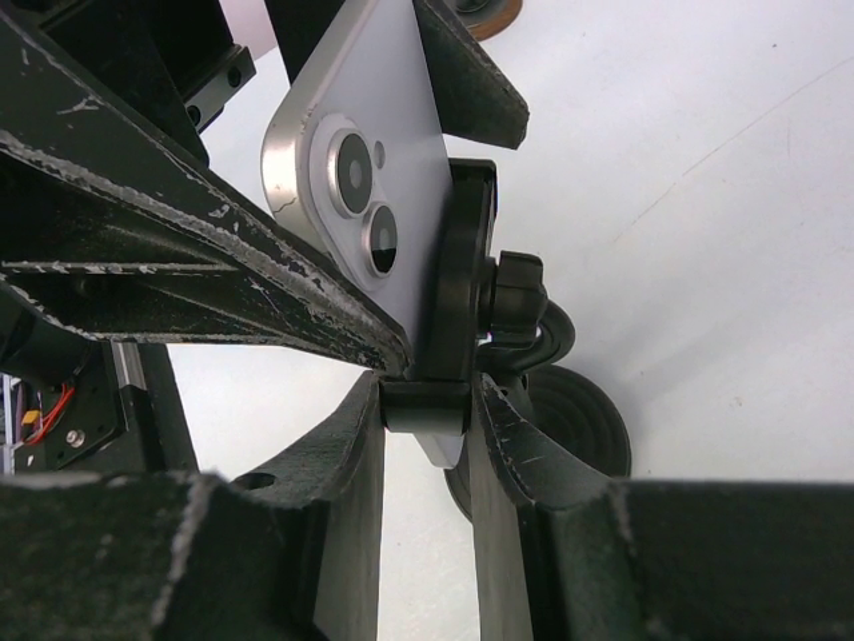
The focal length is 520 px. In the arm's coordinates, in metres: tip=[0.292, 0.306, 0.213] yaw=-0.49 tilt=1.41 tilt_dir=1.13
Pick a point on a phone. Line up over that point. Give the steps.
Phone: at (354, 156)
Going straight down, the gripper lands at: (428, 383)
Offset right in the image ≈ 0.007 m, after correcting for the viewing angle (in raw pixels, the point is left of the landing spot)
Offset up in the image ≈ 0.015 m
Image right, in the arm's axes = (cos(yaw), sin(yaw)) = (cos(-0.49), sin(-0.49)) = (0.882, -0.471)
Image up, in the arm's axes = (-sin(yaw), cos(yaw)) = (0.471, 0.882)
Move = offset right × image right + offset up × image up = 0.007 × (0.882, -0.471) + 0.015 × (0.471, 0.882) = (0.013, 0.010) m
New position = tip + move = (0.292, 0.306) + (0.013, 0.010) = (0.305, 0.316) m
Length of the move = √(0.013² + 0.010²) = 0.016 m
Lined up before moving (within 0.02 m)? 0.016 < 0.02, so yes
